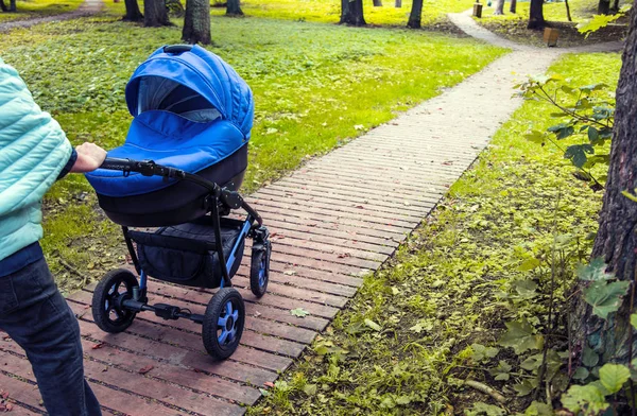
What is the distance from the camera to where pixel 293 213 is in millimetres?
5957

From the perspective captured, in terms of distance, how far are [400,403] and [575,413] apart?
3.94 feet

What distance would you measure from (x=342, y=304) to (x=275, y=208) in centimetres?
212

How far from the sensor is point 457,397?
3166mm

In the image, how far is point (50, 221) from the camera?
5652mm

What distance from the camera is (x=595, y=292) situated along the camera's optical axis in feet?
7.93

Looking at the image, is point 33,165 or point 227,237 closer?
point 33,165

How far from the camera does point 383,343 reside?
12.4ft

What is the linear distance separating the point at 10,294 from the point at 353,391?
1.92 metres

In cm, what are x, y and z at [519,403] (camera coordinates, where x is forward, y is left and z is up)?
(296, -105, -102)

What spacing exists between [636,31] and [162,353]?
317cm

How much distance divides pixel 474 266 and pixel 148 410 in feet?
9.08

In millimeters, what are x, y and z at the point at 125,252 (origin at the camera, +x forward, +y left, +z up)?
(5098, 1722, -394)

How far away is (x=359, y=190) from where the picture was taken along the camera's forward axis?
6.62 m

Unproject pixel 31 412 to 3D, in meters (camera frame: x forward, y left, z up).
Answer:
(3.18, 1.60, -1.14)

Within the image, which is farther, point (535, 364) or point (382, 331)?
point (382, 331)

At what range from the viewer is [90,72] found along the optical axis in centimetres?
1230

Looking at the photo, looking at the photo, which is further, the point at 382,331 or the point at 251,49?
the point at 251,49

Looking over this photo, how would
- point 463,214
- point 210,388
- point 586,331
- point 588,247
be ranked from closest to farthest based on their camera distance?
1. point 586,331
2. point 210,388
3. point 588,247
4. point 463,214

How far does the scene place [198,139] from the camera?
3.62 m

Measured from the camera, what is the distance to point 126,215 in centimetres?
327

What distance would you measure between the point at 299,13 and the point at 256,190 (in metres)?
29.0

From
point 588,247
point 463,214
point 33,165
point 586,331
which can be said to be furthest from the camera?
point 463,214
